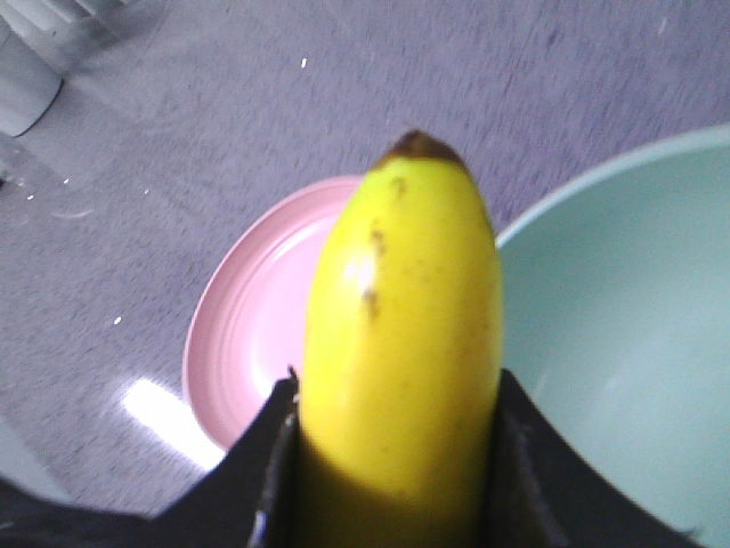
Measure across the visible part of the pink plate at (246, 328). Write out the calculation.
Real size ≈ 18.4 cm
Edge pixels: (214, 441), (294, 193)
Size in the image = √((294 - 214)² + (441 - 193)²) = 261 px
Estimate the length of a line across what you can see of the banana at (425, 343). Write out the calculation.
Real size ≈ 3.2 cm
Edge pixels: (306, 335), (500, 349)
Size in the image = √((500 - 306)² + (349 - 335)²) = 195 px
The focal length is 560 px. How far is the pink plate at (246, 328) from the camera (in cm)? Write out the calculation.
Depth = focal length × real size / size in the image = 560 × 18.4 / 261 = 39.5 cm
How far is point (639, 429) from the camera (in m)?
0.234
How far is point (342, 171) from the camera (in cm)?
45.6
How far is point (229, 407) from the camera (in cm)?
38.3
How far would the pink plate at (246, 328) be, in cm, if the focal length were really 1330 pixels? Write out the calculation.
Depth = focal length × real size / size in the image = 1330 × 18.4 / 261 = 93.8 cm
